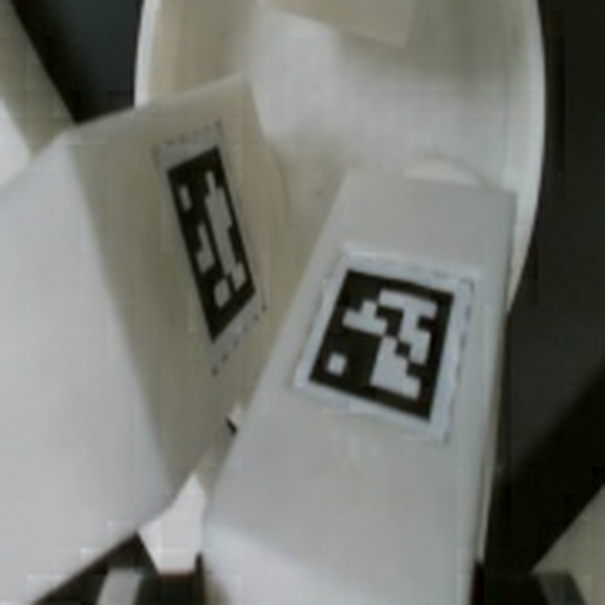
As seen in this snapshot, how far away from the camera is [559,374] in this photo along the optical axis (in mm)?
163

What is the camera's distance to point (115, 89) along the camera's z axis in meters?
0.169

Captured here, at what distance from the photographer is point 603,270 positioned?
0.158 m

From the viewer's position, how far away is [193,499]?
0.149 metres

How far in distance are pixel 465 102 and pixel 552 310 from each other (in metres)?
0.044

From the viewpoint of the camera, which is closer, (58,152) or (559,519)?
(58,152)

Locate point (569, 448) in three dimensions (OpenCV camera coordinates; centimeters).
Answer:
(8.3, 2.6, 16.5)

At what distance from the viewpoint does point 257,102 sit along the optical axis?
6.49 inches

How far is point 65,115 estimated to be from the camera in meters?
0.168

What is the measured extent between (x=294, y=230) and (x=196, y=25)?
0.046 meters

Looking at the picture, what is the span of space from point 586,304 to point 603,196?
0.060 ft

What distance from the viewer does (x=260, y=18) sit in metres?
0.162

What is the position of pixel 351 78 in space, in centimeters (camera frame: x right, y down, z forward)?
(1.5, -3.8, 16.0)

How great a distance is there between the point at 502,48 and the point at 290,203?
0.218ft

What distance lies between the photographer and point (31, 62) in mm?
162

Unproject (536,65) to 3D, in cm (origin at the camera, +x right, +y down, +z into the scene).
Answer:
(6.5, -3.7, 14.9)

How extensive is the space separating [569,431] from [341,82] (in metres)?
0.093

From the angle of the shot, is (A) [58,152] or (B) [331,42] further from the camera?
(B) [331,42]

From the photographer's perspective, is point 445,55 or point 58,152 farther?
point 445,55

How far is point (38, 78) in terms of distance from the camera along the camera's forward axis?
0.162 metres

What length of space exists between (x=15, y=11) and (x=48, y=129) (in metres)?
0.031
